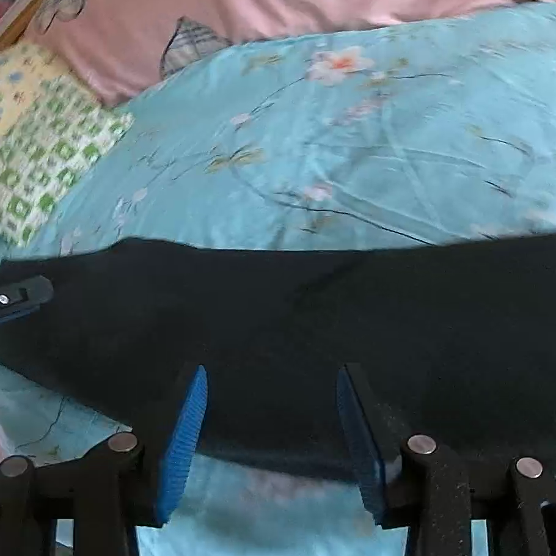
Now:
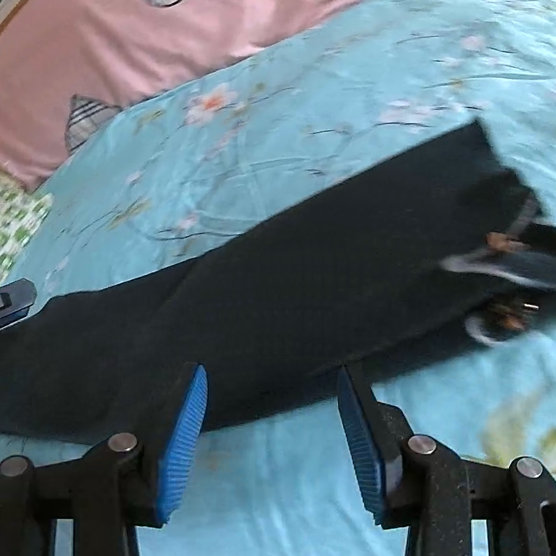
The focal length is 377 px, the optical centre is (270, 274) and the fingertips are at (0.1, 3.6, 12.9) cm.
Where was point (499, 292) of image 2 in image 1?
out of view
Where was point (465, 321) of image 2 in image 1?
out of view
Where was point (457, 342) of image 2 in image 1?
out of view
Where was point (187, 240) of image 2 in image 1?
[319, 215]
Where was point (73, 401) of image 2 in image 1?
[129, 369]
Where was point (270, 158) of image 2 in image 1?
[431, 150]
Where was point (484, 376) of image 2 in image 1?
out of view
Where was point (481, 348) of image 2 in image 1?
out of view
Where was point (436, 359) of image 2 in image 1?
out of view
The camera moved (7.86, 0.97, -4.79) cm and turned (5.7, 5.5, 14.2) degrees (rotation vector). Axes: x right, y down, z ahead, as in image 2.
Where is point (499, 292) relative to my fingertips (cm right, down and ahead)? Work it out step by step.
Match in image 1: out of view, so can't triangulate
Depth by eye ≈ 11.0 cm
Right of the camera ≈ 7.7 cm
Down from the camera ≈ 0.6 cm
Offset = (right, down, depth) − fingertips = (7.7, 0.6, 11.0) − (0.1, 3.6, 12.9) = (7.6, -3.0, -1.9) cm
Would the fingertips close on that exact spot? no
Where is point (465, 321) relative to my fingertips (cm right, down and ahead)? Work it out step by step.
Match in image 1: out of view, so can't triangulate
Depth by eye ≈ 11.9 cm
Right of the camera ≈ 6.9 cm
Down from the camera ≈ 1.7 cm
Offset = (right, down, depth) − fingertips = (6.9, 1.7, 11.9) − (0.1, 3.6, 12.9) = (6.8, -1.9, -1.0) cm
Would the fingertips close on that exact spot? no
